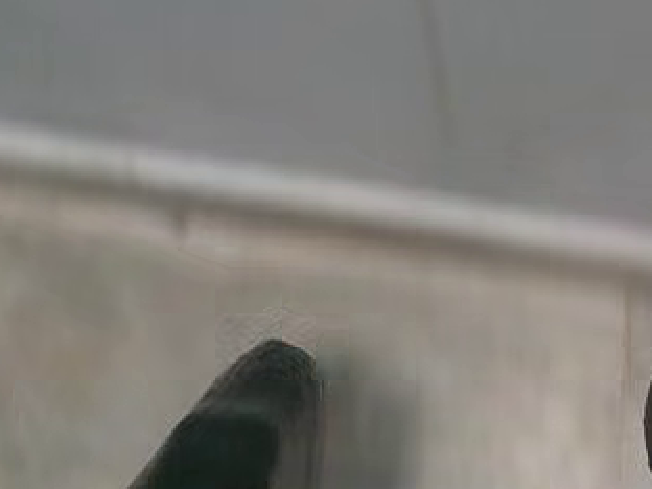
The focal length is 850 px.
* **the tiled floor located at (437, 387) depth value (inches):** 25.9
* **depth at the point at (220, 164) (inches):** 25.0
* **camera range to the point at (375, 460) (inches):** 25.3
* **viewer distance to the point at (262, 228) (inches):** 28.1
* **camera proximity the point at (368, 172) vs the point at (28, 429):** point at (368, 172)
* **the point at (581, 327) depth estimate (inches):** 26.0
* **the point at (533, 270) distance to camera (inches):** 25.6
